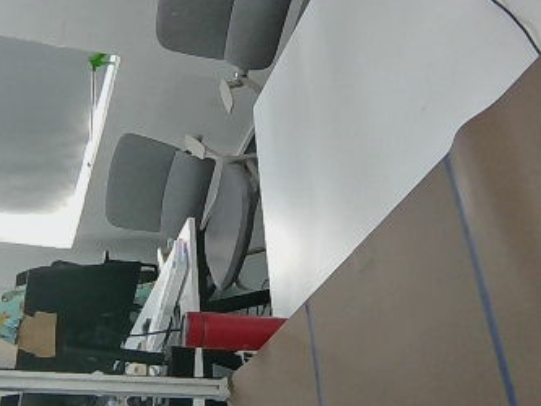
Question: Is the spot at pixel (480, 304) or the spot at pixel (315, 17) the nearer one?
Answer: spot at pixel (480, 304)

Question: Let me know the depth of the spot at pixel (34, 330). (Unit: metres) Leave out the unit.
Answer: 2.1

Question: the depth at the spot at pixel (364, 122) (metres)? Leave out the unit.
Answer: 1.3

Question: Distance, the spot at pixel (34, 330) to the spot at pixel (272, 262) (metres)? Leave out the unit.
Answer: 0.9

Question: how much behind the spot at pixel (272, 262) is the spot at pixel (21, 332)
(Unit: metres) Leave out the unit.
Answer: 0.5

Question: How far would I have to move to get from the spot at pixel (21, 332) to the spot at pixel (315, 17) in a straight line (metres)? Leave out the unit.
Answer: 1.3

Question: Calculate the distance from the spot at pixel (161, 12) to the spot at pixel (480, 304). (Unit: metres) Leave out the unit.
Answer: 2.0

